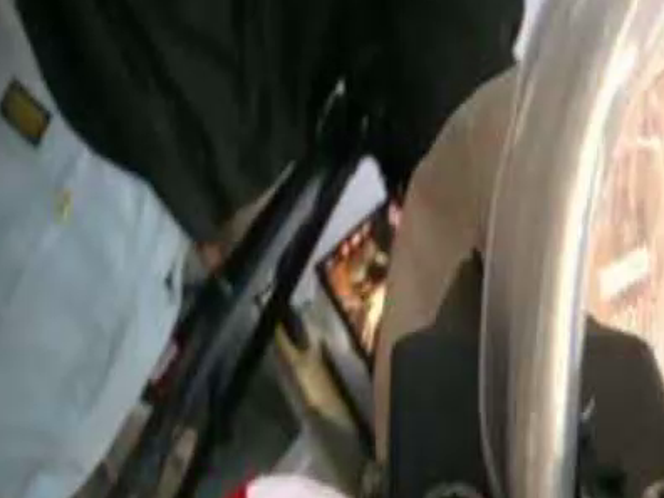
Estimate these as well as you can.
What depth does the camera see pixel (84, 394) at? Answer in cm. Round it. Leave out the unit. 90
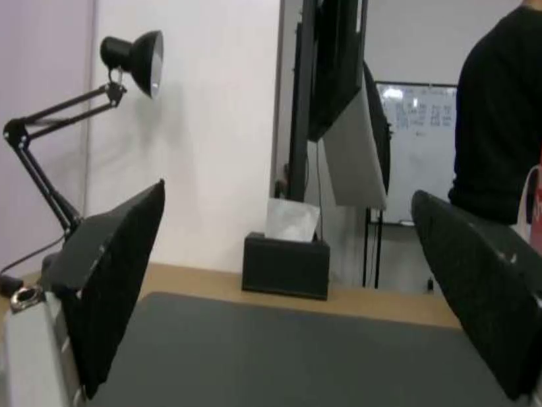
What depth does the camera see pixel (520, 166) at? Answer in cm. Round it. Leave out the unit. 111
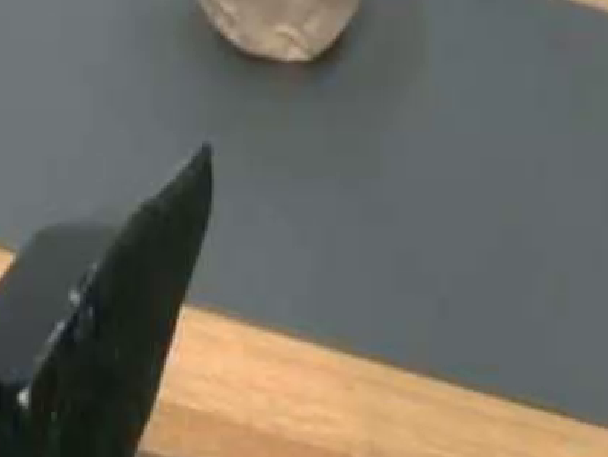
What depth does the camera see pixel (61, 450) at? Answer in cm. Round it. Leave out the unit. 9
